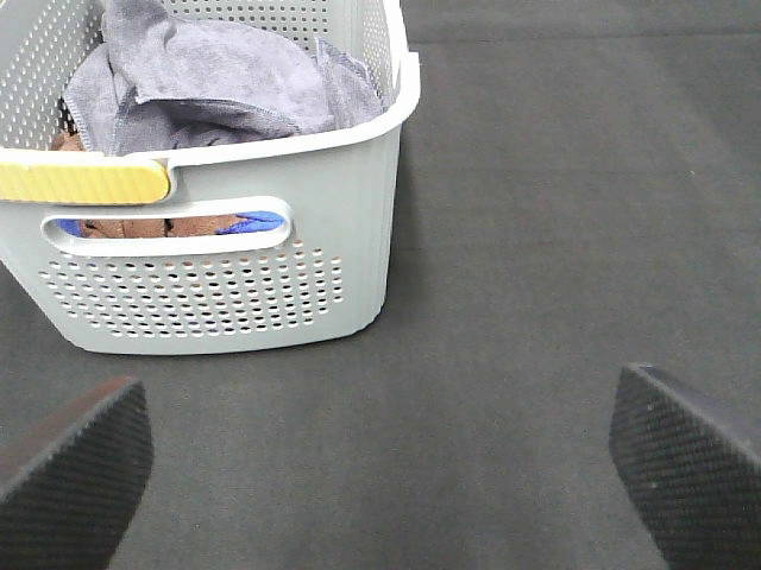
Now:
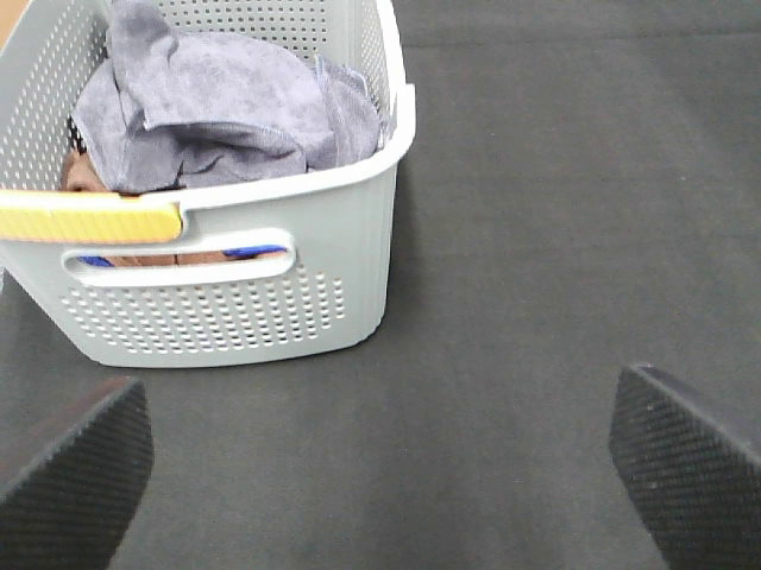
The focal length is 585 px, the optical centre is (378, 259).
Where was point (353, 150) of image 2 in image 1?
hidden
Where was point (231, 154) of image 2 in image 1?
[227, 137]
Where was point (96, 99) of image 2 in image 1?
[89, 80]
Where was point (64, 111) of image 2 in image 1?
[55, 90]
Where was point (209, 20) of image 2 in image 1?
[208, 9]
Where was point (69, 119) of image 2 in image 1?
[60, 99]
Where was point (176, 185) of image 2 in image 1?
hidden
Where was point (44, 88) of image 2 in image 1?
[34, 64]
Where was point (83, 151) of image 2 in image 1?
[74, 132]
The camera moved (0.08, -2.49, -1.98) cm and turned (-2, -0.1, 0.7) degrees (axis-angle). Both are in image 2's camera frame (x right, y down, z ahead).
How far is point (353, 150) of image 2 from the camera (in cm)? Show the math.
Match in image 1: hidden, so can't triangulate
Estimated depth ≈ 46.1 cm
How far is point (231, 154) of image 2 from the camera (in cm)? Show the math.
Match in image 1: (227, 137)
Lens distortion: small
Without the rotation = (227, 137) rotated by (2, 0.1, -0.7) degrees = (225, 117)
Disparity in y = 117 - 154 = -37 px
Pixels from centre = 117 - 259 = -142 px
Depth = (focal length * move down - pixels from centre * move ahead) / disparity = (585 * (-2.49) - (-142) * (-1.98)) / (-37) = (-1456.65 - 281.16) / (-37) = -1737.81 / (-37) = 47.0 cm
